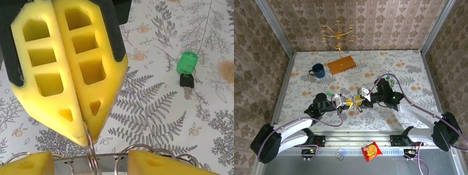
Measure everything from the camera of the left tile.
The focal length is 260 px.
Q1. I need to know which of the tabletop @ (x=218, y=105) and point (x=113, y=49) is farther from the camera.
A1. The tabletop @ (x=218, y=105)

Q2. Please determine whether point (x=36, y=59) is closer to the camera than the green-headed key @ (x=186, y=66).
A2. Yes

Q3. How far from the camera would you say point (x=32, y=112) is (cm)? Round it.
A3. Approx. 11 centimetres

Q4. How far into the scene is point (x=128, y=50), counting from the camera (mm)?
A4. Approx. 376 millimetres

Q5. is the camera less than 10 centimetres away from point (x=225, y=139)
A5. No

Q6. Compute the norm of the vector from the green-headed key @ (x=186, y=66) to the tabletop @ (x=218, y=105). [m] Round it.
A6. Approx. 0.06 metres

